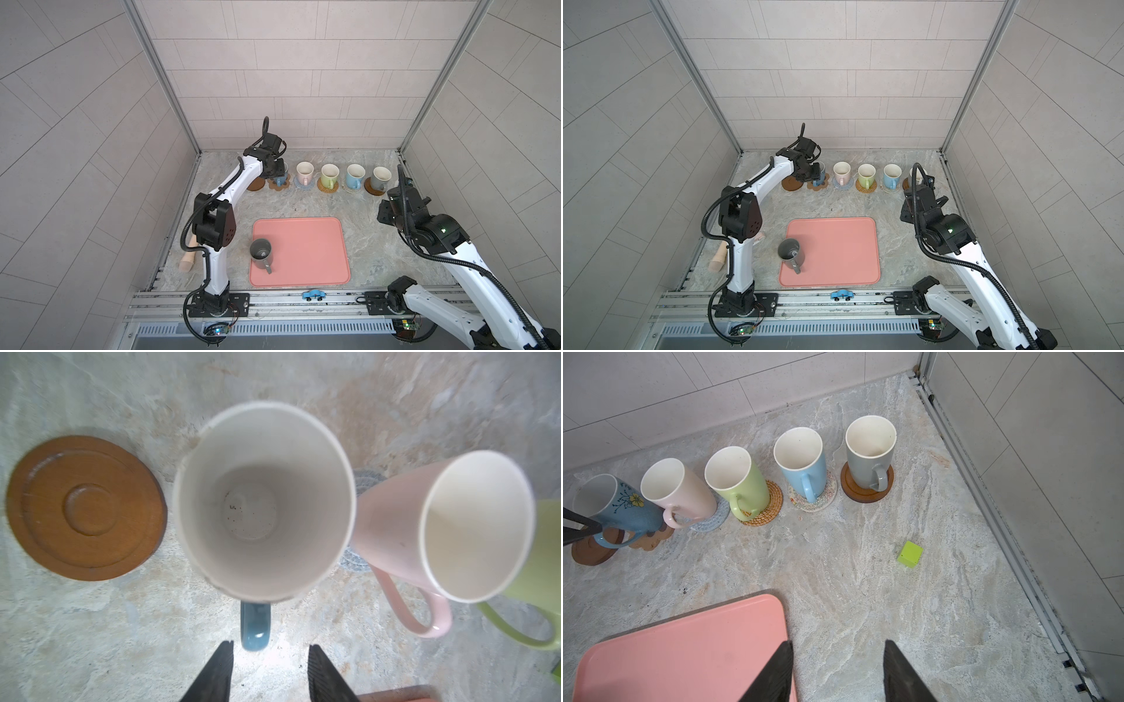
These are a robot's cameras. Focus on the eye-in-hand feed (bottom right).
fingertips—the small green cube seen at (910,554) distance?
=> Close to 26.8 cm.
